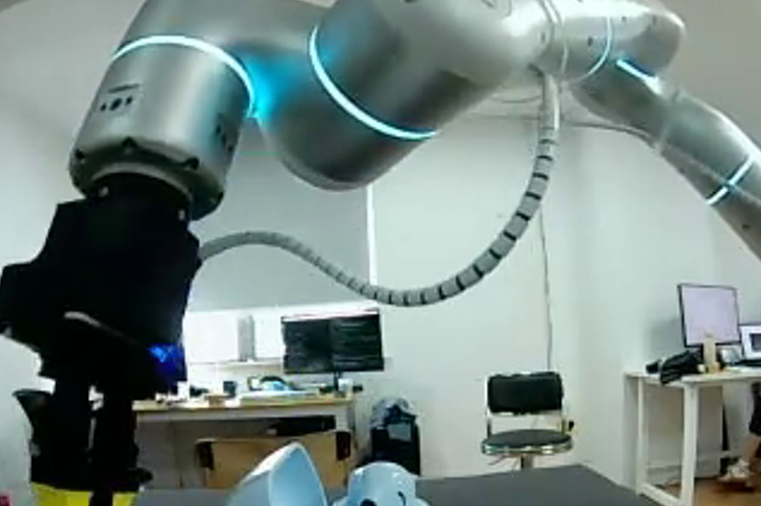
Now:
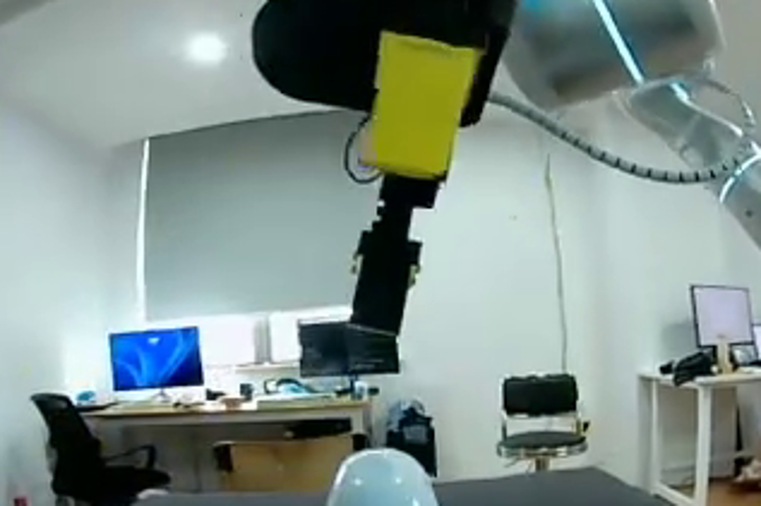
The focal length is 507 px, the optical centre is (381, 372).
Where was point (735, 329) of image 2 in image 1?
[722, 328]
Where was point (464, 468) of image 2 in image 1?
[449, 466]
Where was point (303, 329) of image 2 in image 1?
[288, 326]
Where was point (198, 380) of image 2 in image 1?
[181, 376]
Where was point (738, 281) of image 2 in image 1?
[725, 281]
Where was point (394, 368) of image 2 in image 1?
[379, 365]
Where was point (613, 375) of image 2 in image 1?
[599, 373]
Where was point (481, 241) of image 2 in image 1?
[467, 238]
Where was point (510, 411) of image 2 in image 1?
[494, 409]
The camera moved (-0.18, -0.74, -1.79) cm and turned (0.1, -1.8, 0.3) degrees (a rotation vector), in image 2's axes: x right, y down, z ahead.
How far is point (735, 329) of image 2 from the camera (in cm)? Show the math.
In image 1: (722, 328)
Lens distortion: too large to triangulate
Depth by eye ≈ 224.2 cm
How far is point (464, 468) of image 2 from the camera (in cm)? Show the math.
In image 1: (449, 466)
Lens distortion: small
Without the rotation = (449, 466) rotated by (-0.1, 1.8, -0.3) degrees = (466, 467)
Disparity in x = 466 − 464 = 2 px, too small to triangulate
Depth by eye ≈ 283.5 cm
